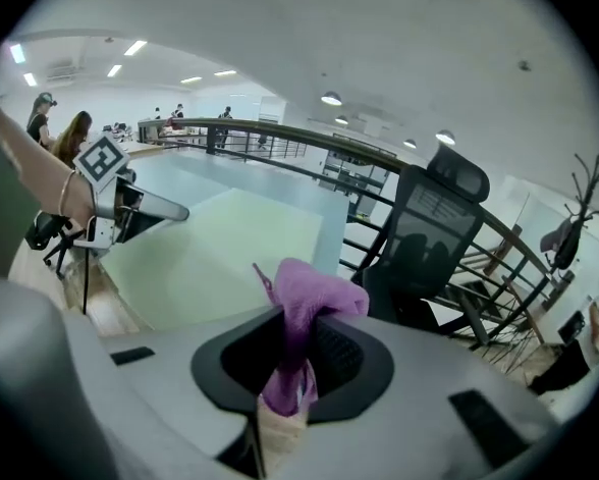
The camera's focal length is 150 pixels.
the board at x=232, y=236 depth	23 cm.
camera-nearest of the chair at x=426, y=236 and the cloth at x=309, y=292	The cloth.
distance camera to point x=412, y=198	52 cm.
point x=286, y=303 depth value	10 cm.
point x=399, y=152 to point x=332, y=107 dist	333 cm.
